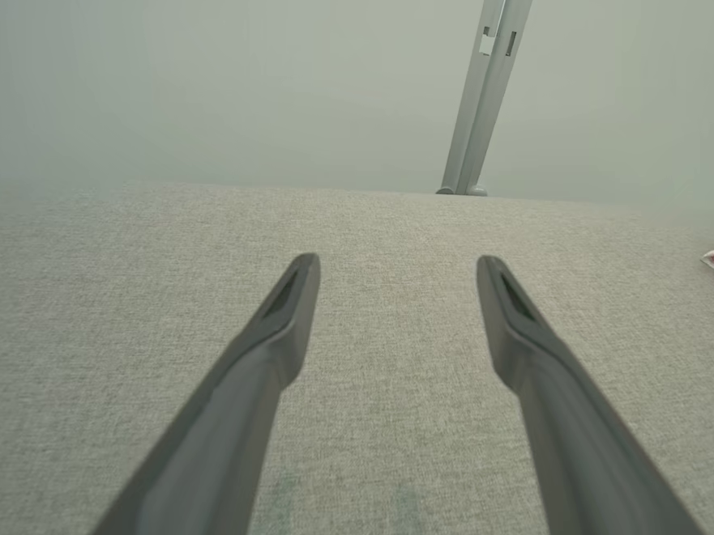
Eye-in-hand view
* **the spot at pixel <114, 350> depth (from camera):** 7.8 in
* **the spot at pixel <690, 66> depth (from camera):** 24.3 in
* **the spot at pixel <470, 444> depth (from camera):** 6.9 in
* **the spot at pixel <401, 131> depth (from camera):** 25.1 in
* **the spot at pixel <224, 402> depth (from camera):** 2.7 in
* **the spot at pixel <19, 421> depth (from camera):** 6.6 in
